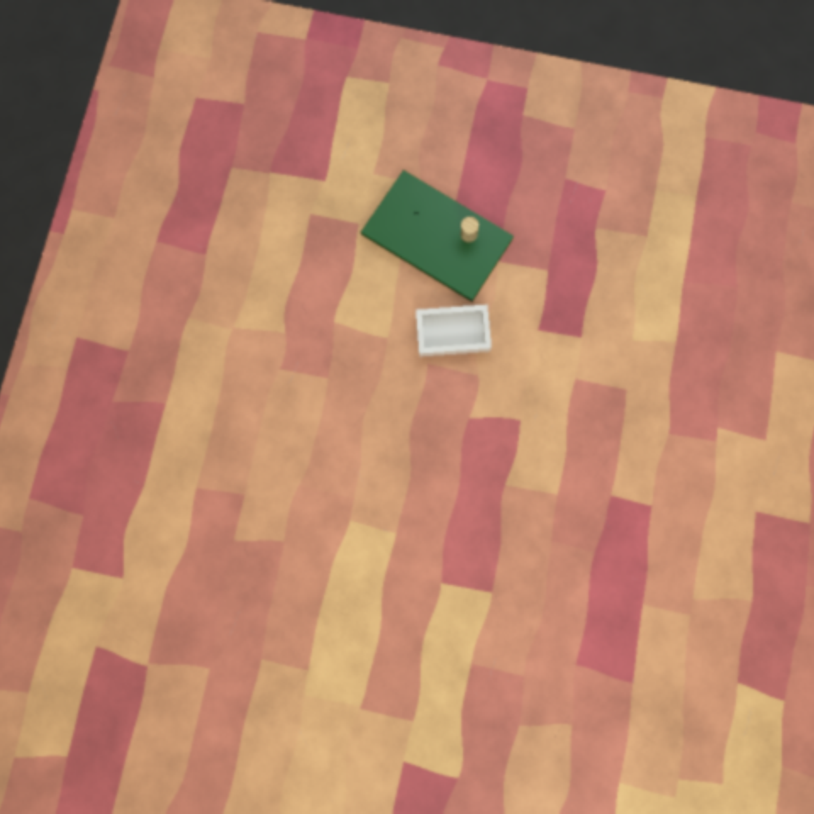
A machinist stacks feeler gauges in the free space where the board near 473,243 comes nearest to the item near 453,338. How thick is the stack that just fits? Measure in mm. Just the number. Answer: 8
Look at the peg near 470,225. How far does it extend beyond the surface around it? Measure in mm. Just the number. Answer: 23
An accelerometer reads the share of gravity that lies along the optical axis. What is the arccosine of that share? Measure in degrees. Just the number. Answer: 9
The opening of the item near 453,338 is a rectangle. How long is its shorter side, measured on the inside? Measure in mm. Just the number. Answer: 36
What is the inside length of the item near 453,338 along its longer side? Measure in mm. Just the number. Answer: 65
